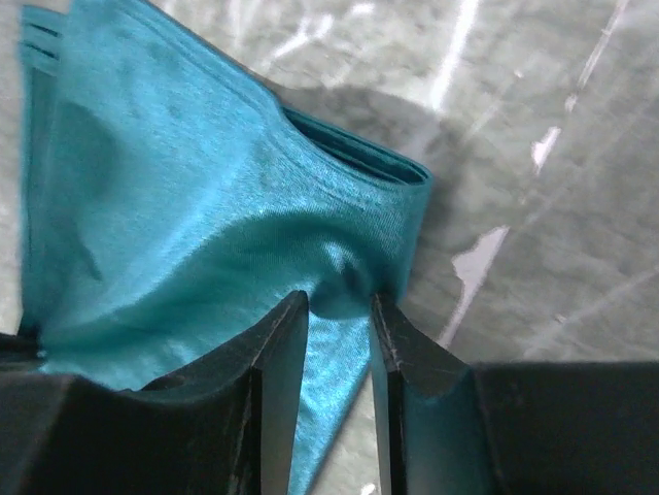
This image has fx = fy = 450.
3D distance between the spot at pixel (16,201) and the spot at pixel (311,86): 24.8cm
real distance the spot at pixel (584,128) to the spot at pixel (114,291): 23.1cm
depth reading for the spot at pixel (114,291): 24.5cm
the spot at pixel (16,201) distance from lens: 30.1cm
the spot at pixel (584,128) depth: 10.7cm
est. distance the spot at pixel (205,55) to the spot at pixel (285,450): 14.4cm
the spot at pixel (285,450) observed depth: 10.8cm
